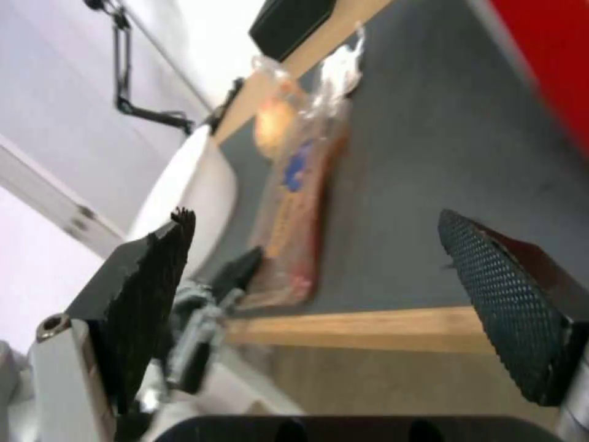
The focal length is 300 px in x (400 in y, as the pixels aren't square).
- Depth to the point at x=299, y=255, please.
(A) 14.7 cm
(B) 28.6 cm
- (B)
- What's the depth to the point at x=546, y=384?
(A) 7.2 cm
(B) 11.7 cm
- (A)
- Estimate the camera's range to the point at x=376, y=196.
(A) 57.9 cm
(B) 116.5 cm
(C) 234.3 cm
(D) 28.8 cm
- (D)
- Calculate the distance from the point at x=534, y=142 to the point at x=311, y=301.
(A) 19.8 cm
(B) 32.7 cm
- (A)
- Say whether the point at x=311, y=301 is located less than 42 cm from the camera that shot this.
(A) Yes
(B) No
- (A)
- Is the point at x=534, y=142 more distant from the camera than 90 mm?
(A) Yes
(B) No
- (A)
